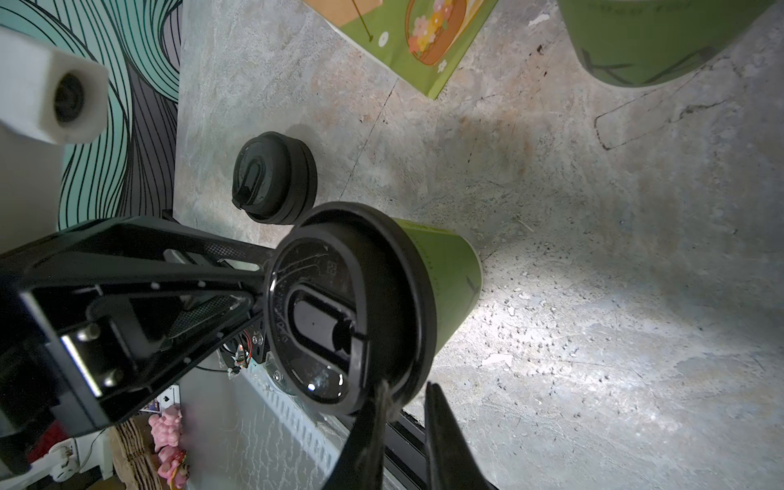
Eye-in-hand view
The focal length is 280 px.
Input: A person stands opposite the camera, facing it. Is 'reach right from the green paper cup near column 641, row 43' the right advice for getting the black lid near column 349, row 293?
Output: Yes.
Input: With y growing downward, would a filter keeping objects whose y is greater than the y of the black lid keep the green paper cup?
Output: No.
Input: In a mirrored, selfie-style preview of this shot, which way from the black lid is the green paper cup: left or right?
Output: Left.
